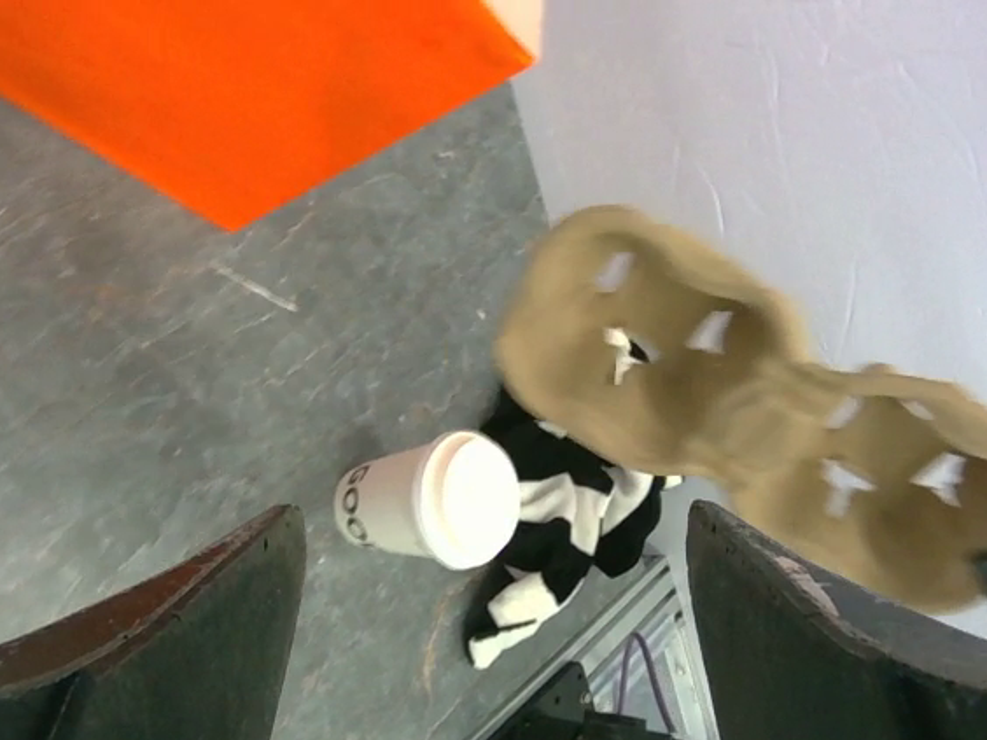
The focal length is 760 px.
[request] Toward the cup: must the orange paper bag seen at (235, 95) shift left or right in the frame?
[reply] right
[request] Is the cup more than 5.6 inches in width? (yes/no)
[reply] no
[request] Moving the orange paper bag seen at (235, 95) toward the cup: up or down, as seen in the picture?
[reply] down
